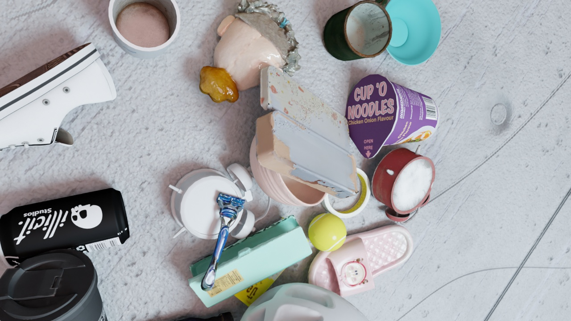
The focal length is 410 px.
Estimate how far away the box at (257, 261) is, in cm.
62.6
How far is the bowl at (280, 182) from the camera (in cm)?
63.3
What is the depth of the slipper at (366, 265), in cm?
73.9
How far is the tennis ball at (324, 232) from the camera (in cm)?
69.9
